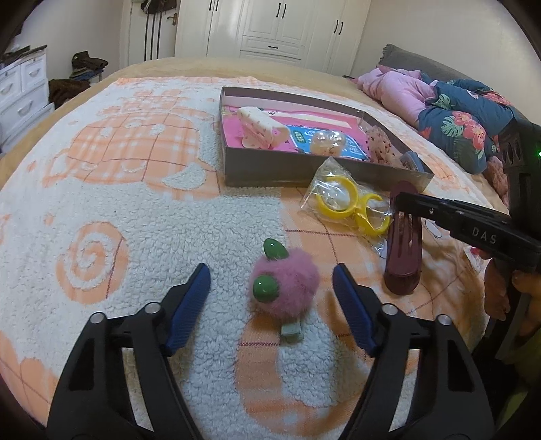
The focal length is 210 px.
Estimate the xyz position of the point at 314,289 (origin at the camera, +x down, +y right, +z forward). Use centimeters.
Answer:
(3.7, 2.2, 9.9)

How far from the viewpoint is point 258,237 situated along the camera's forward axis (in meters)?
0.145

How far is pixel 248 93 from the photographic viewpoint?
318 mm

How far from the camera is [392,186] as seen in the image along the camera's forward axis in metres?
0.233

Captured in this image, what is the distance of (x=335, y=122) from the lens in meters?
0.371

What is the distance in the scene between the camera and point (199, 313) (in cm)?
9.8

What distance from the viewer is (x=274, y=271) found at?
9.6 cm

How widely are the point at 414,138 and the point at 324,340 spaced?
0.634m

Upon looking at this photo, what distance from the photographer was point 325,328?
0.105 meters

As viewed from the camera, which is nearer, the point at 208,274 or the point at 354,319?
the point at 354,319

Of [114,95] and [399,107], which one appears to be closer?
[114,95]

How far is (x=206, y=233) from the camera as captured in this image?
0.138 m

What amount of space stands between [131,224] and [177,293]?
3.11 inches

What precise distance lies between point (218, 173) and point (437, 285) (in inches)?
9.25

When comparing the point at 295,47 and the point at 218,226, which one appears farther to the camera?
the point at 295,47

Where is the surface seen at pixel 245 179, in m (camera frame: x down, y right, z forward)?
(-0.032, -0.022, 0.183)

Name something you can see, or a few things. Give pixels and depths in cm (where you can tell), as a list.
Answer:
- cardboard tray (287,171): 18.5 cm
- clear bag (342,203)
- dark maroon hair clip (404,250): 14.1 cm
- bed blanket (101,210): 12.7 cm
- pink pom-pom clip (286,288): 9.2 cm

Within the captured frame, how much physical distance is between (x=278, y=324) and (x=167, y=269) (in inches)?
2.83
